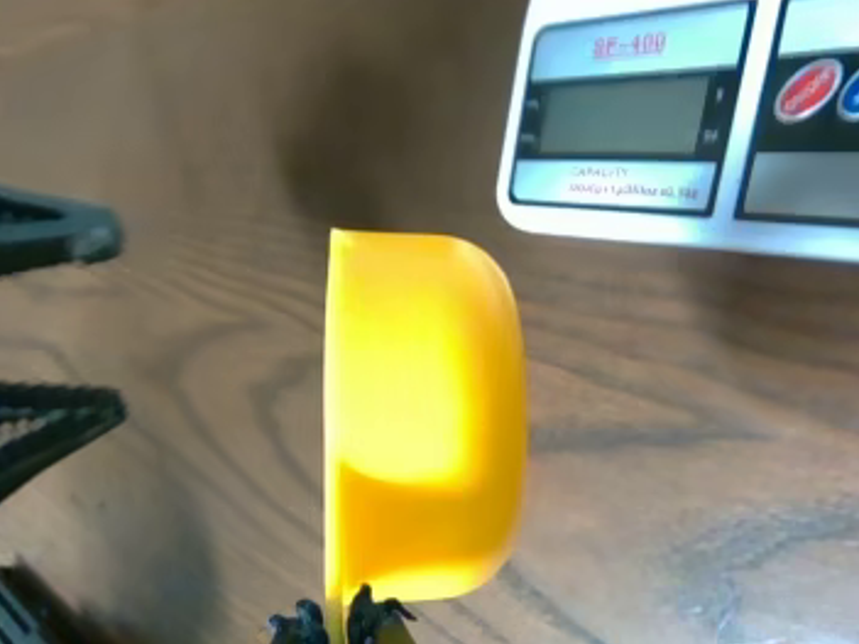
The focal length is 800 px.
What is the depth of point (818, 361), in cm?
19.7
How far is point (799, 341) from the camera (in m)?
0.201
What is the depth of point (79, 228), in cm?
19.8
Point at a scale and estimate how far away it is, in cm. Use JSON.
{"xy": [833, 108], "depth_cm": 18.5}
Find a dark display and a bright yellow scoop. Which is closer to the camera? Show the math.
Dark display: at (605, 116), depth: about 23.0 cm
Bright yellow scoop: at (427, 361), depth: about 10.4 cm
Compare the depths: 10.4 < 23.0
Answer: bright yellow scoop
